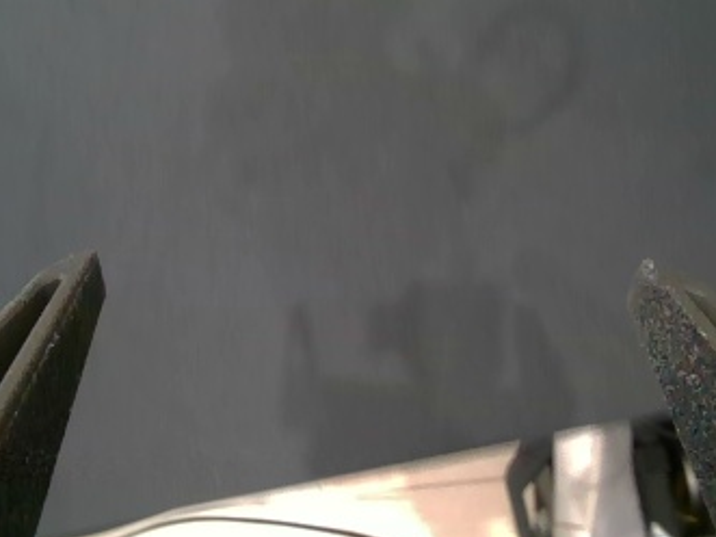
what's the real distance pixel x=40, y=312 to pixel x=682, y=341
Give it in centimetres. 10.0
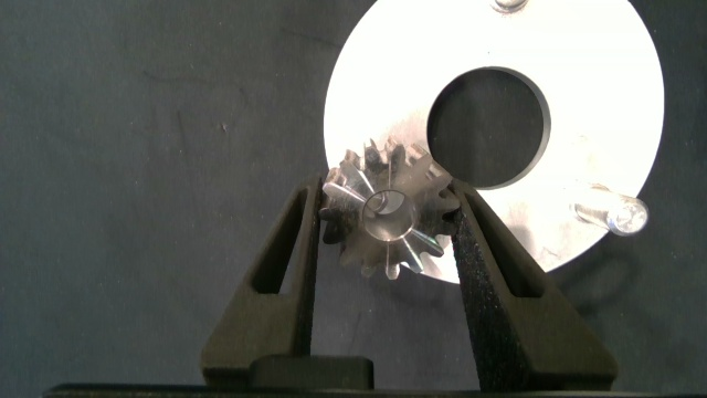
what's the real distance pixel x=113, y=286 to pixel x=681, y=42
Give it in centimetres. 27.8
